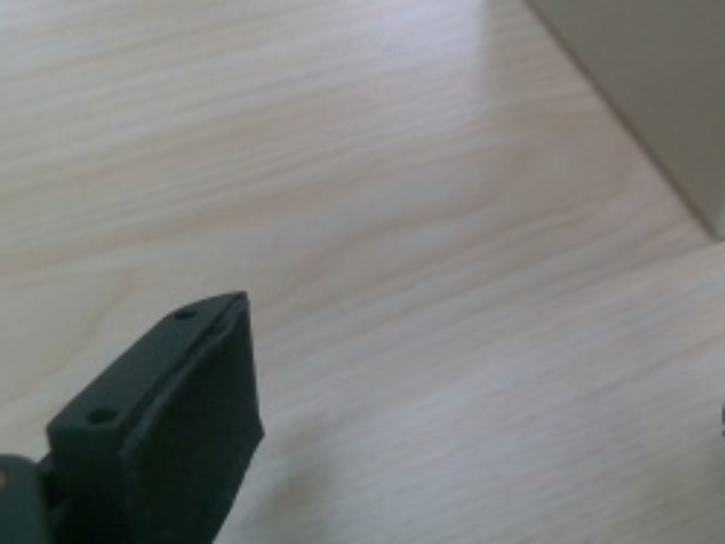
From where the camera sits, does the surface at column 697, row 481 lie nearer than the surface at column 266, row 187?
[A] Yes [B] No
[A]

Is it the surface at column 251, row 94 or the surface at column 333, row 318 that's closer to the camera?
[A] the surface at column 333, row 318 [B] the surface at column 251, row 94
[A]

The surface at column 333, row 286 or the surface at column 286, row 484, farther from camera?
[A] the surface at column 286, row 484 [B] the surface at column 333, row 286
[B]

In the actual world, the surface at column 577, row 391 is how far from the surface at column 266, row 187?
[A] 0.085 metres [B] 0.168 metres [C] 0.654 metres [D] 0.331 metres
[A]

Where along the depth axis is the surface at column 577, row 391, counting from the camera?
[A] 0.118 metres [B] 0.249 metres [C] 1.096 metres [D] 0.522 metres
[A]

